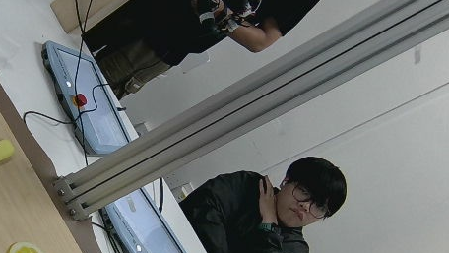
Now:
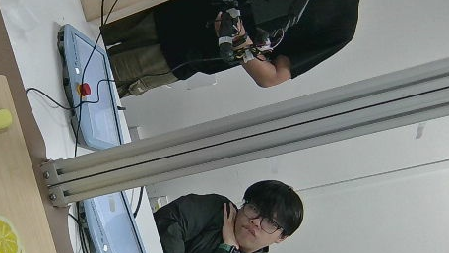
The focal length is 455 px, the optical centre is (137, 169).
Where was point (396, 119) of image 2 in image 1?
[389, 50]
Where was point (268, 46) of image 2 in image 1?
[249, 10]
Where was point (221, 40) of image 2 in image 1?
[202, 17]
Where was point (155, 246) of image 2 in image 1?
[188, 235]
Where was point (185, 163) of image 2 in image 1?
[191, 147]
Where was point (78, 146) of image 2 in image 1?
[87, 156]
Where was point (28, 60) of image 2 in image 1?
[18, 86]
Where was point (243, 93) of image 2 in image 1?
[239, 62]
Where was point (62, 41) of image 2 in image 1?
[47, 59]
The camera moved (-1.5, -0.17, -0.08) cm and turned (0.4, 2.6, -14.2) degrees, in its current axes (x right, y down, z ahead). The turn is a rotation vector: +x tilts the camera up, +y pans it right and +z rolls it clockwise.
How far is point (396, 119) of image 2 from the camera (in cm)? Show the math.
Match in image 1: (389, 50)
Lens distortion: small
Corrected for the turn = (389, 50) rotated by (-0.4, -2.6, 14.2) degrees = (383, 117)
Shift in x = 383 - 396 = -13 px
Pixels from centre = 383 - 137 = 246 px
Depth = (focal length × move right - pixels from centre × move ahead) / shift = (455 × (-1.5) - 246 × (-0.08)) / (-13) = (-682.5 - (-19.68)) / (-13) = -662.82 / (-13) = 51.0 cm
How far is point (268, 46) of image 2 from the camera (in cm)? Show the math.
Match in image 1: (249, 10)
Lens distortion: small
Corrected for the turn = (249, 10) rotated by (-0.4, -2.6, 14.2) degrees = (262, 45)
Shift in x = 262 - 268 = -6 px, too small to triangulate
Depth by eye ≈ 118.2 cm
